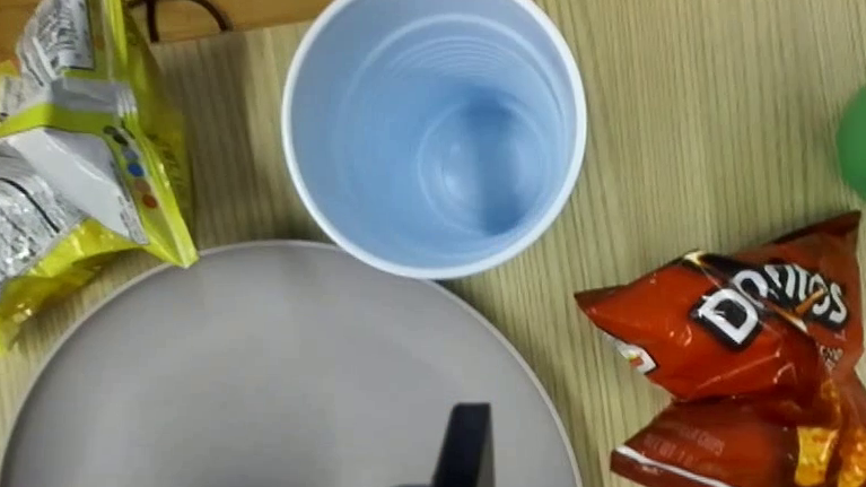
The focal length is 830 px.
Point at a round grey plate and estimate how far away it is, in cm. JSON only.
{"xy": [243, 397], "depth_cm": 37.3}
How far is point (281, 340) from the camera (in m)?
0.370
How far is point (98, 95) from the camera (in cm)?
31.0
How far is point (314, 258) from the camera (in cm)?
36.6
